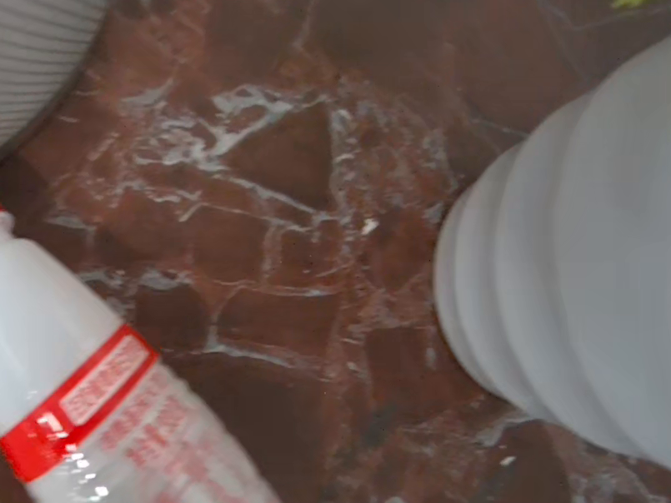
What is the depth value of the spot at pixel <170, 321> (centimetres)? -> 18.5 centimetres or so.
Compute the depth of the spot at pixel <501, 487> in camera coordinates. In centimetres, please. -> It's roughly 24.0 centimetres from the lens.
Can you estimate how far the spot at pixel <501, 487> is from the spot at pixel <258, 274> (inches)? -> About 4.9 inches, straight-line.
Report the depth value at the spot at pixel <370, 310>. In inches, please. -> 8.8 inches or so.
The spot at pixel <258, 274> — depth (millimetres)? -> Roughly 203 millimetres from the viewpoint.
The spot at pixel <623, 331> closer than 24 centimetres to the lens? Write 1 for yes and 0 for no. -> 1
